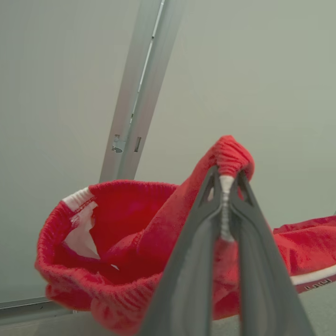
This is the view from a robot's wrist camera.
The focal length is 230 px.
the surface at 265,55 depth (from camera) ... 0.501 metres
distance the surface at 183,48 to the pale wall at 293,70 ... 0.311 metres
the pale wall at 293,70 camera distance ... 0.539 metres
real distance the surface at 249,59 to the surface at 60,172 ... 0.470 metres
